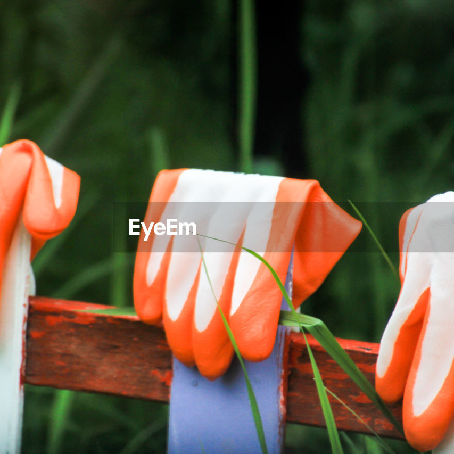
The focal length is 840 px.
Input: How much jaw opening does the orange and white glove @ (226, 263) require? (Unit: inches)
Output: 4.0 inches
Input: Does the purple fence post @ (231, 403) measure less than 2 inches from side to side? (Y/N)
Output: N
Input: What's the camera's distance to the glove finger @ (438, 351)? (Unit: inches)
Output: 16.4 inches
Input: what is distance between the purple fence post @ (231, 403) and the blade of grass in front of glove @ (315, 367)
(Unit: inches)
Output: 2.5 inches
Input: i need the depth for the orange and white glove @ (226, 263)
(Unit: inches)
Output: 17.8 inches
